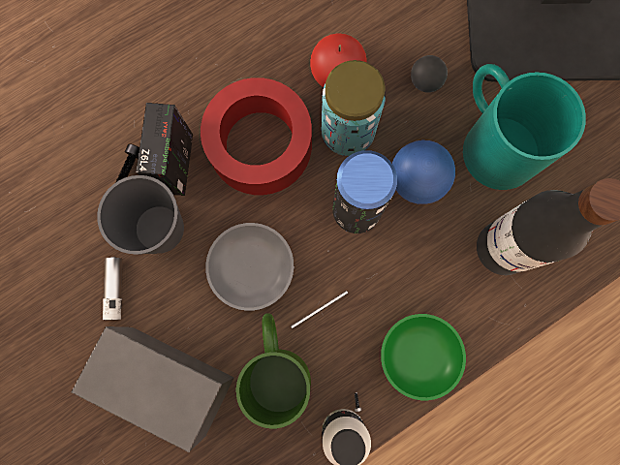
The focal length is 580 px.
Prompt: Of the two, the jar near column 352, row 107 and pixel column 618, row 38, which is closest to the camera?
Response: the jar near column 352, row 107

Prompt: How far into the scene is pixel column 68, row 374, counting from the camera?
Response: 611 mm

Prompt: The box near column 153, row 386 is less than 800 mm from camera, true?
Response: yep

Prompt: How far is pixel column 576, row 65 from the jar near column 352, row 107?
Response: 298 mm

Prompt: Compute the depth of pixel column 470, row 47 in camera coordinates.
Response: 665 mm

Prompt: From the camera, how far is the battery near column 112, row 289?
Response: 608 mm

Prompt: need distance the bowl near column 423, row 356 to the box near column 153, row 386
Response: 272 mm

